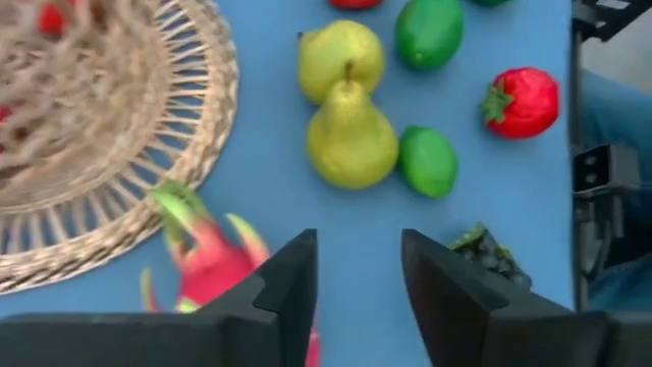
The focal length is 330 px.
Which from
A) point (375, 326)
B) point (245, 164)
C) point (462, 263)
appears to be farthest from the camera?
point (245, 164)

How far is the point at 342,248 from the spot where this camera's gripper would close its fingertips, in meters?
0.18

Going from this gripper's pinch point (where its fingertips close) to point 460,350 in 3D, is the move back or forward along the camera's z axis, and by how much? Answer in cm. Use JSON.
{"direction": "back", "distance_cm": 4.2}

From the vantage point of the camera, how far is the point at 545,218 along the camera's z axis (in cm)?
31.6

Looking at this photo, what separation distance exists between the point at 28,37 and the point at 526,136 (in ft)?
1.19

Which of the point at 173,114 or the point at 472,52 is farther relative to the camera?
the point at 472,52

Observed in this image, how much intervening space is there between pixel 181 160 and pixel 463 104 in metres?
0.29

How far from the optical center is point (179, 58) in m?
0.33

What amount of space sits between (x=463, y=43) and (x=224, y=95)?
268 mm

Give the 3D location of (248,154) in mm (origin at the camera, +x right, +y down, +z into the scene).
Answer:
(-76, -30, 310)

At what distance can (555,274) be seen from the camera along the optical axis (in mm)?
301

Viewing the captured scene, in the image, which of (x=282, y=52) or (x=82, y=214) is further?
(x=282, y=52)

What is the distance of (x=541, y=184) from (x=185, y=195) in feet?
1.09

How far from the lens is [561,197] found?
0.32 meters

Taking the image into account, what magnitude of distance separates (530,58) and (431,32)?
0.15 m

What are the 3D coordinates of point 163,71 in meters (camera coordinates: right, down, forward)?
(-0.163, -0.113, 0.324)

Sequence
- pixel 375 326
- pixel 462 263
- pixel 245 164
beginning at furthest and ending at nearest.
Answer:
pixel 245 164, pixel 375 326, pixel 462 263

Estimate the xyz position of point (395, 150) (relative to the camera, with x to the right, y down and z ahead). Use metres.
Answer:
(0.056, -0.030, 0.276)

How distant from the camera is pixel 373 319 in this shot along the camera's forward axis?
0.28 m

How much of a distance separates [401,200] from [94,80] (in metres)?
0.25

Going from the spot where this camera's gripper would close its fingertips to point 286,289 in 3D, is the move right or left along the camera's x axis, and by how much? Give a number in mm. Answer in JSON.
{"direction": "left", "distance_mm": 18}

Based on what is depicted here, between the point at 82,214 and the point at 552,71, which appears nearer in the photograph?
the point at 82,214

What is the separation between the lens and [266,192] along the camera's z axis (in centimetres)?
30.0

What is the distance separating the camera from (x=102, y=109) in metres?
0.23

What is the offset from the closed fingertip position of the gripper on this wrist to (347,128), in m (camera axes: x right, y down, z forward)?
(0.004, -0.062, 0.138)

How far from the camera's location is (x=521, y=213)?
1.035 ft

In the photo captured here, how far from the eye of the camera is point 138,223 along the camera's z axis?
278 mm
